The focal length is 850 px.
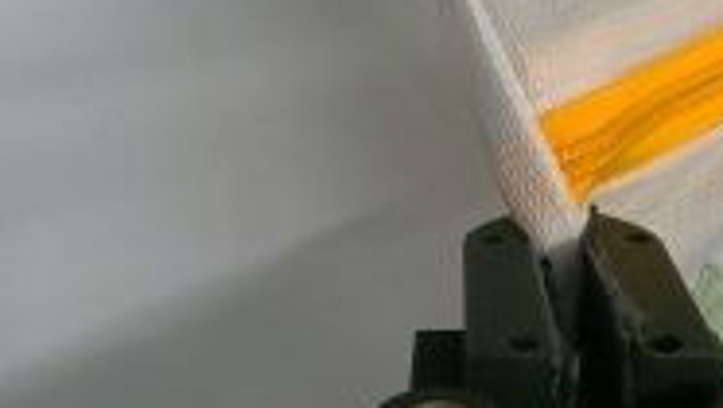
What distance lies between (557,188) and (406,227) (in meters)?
0.041

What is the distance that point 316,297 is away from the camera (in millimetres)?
133

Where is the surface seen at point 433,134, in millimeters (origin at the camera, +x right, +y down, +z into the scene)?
(14, -13, 154)

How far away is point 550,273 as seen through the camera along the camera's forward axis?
0.339ft

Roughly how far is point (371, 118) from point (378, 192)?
0.046ft

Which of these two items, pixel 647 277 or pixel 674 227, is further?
pixel 674 227

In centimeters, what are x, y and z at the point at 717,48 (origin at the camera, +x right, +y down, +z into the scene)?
(7.3, -3.2, 16.5)

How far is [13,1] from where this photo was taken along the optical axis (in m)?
0.133

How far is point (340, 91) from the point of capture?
0.150 metres

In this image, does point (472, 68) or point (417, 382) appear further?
point (472, 68)

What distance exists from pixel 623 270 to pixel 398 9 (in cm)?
8.7

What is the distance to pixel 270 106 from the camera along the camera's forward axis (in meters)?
0.143

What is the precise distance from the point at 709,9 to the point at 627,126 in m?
0.036

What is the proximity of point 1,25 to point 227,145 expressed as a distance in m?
0.035

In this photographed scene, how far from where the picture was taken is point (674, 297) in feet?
0.272

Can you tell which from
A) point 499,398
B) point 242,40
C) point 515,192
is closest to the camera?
point 499,398

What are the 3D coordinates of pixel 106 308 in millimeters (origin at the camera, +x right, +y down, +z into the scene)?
(-34, 14, 120)

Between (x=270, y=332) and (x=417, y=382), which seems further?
(x=270, y=332)

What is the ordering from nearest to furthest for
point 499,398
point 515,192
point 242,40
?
point 499,398 → point 515,192 → point 242,40

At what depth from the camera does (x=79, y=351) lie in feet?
0.382

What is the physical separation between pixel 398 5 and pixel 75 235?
0.075 m

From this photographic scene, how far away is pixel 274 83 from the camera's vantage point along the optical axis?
145 mm

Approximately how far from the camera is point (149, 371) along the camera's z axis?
119 millimetres
